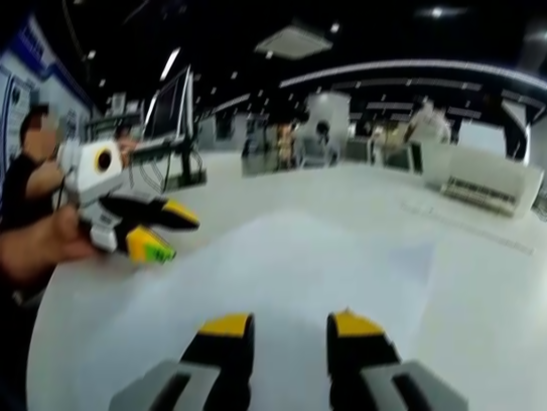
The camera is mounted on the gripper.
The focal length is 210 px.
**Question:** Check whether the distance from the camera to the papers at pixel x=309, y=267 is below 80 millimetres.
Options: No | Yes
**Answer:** No

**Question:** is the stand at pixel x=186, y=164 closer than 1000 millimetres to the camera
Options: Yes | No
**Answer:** Yes

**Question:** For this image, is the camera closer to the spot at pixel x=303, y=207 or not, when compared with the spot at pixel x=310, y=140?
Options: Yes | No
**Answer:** Yes

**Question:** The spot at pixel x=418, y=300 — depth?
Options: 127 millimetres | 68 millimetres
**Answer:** 127 millimetres

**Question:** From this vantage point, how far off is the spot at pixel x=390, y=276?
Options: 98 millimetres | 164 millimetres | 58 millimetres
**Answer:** 164 millimetres

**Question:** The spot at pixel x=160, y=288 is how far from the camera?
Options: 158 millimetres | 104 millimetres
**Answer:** 158 millimetres

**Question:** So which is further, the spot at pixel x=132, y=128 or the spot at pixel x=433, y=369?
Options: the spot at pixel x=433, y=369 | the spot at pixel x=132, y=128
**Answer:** the spot at pixel x=132, y=128

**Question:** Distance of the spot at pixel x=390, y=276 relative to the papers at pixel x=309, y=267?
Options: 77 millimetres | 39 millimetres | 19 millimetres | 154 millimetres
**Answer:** 77 millimetres

